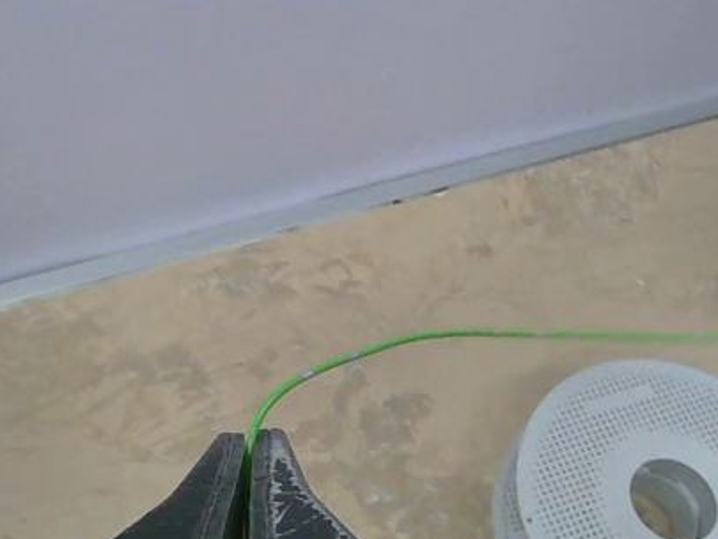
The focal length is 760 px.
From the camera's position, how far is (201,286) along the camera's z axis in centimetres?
62.2

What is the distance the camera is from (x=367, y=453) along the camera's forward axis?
0.555 metres

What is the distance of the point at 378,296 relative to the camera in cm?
63.3

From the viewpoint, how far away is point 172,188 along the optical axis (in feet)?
2.049

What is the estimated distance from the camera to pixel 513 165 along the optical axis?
734mm

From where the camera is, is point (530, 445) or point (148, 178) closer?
point (530, 445)

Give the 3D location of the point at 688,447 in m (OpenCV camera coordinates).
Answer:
(0.214, 0.117, 0.510)

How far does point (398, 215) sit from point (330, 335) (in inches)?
5.44

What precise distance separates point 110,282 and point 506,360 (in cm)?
32.7

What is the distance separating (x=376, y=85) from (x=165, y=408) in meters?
0.306

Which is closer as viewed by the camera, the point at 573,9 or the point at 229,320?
the point at 229,320

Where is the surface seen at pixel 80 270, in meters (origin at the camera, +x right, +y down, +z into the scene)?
(-0.234, 0.001, 0.623)

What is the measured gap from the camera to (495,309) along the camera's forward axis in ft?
2.091

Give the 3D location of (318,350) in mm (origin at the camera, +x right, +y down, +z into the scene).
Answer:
(-33, 64, 599)

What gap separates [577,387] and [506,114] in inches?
11.67

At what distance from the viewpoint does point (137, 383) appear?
567 mm

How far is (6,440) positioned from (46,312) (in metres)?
0.110

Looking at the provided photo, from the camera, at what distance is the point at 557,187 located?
71.9cm

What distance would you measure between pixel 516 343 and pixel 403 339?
0.091 meters

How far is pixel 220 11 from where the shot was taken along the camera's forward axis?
20.24 inches

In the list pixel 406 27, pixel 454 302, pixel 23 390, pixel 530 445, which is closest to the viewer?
pixel 530 445

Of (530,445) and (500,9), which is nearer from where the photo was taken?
(530,445)

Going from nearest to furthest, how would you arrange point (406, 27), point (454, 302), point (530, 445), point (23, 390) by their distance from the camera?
point (530, 445) → point (23, 390) → point (406, 27) → point (454, 302)
